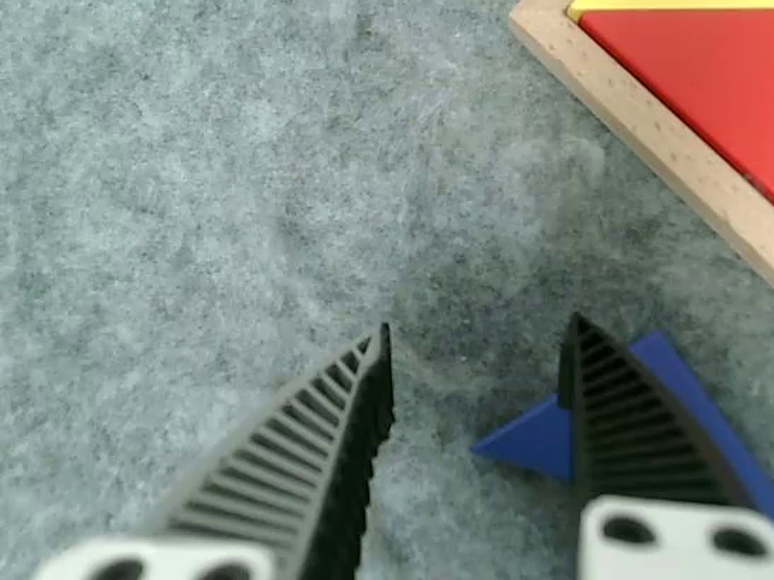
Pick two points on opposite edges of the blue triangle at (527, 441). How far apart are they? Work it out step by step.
Actual size: about 1.4 cm
Edge pixels: (520, 466), (539, 403)
Apparent size = sqrt((539 - 520)^2 + (466 - 403)^2) = 66 px
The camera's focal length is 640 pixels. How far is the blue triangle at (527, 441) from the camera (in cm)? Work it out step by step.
Depth = focal length * actual size / apparent size = 640 * 1.4 / 66 = 13.6 cm
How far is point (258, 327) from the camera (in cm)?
15.6
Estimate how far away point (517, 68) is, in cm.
15.1
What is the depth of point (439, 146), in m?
0.153
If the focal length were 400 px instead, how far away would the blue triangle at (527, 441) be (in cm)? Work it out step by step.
Depth = focal length * actual size / apparent size = 400 * 1.4 / 66 = 8.5 cm
